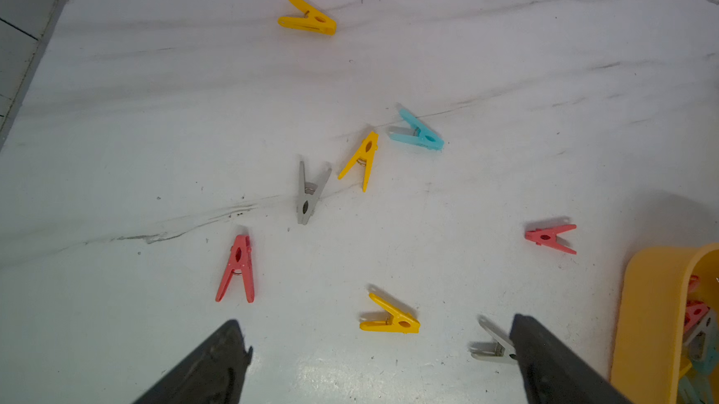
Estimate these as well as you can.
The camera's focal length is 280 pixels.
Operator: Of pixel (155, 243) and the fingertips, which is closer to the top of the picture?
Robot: Pixel (155, 243).
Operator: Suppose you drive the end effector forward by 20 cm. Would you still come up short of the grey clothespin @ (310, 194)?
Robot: No.
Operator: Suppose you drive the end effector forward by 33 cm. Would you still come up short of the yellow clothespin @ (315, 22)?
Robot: No.
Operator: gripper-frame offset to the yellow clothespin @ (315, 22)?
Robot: 54 mm left / 88 mm up / 249 mm forward.
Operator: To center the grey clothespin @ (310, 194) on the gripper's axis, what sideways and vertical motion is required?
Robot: 55 mm left / 48 mm down.
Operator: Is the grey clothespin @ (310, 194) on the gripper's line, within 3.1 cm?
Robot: No.
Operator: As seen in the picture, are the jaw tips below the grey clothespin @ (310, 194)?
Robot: Yes.
